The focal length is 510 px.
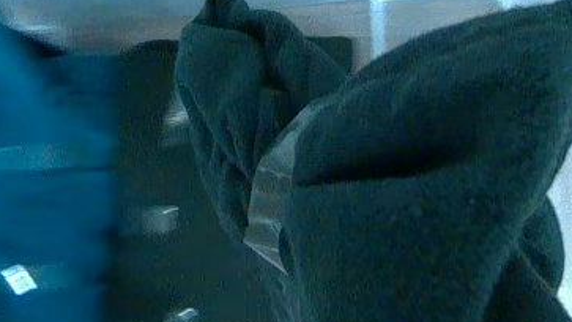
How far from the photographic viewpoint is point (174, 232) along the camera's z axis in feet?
0.858

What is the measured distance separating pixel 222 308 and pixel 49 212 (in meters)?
0.102

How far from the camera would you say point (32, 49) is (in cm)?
28.7

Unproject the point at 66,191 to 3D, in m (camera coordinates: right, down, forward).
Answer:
(-0.110, 0.015, 0.280)

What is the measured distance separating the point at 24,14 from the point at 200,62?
244mm

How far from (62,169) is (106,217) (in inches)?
1.27

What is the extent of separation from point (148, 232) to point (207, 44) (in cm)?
15.2

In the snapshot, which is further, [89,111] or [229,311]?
[89,111]

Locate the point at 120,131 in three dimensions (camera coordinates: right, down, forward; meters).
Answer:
(-0.084, -0.015, 0.280)

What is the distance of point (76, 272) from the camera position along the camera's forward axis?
27.8 cm

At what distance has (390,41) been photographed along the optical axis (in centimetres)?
28.8

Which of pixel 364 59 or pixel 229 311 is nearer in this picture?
pixel 229 311

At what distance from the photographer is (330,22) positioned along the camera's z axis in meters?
0.300

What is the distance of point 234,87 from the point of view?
0.132 m

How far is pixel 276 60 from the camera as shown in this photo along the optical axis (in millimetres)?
135

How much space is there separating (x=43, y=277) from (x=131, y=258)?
0.143ft

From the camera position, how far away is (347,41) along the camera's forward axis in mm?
280

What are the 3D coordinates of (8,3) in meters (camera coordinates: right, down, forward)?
(-0.156, -0.090, 0.314)

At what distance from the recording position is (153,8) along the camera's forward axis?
0.317 metres

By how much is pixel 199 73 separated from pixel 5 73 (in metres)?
0.186
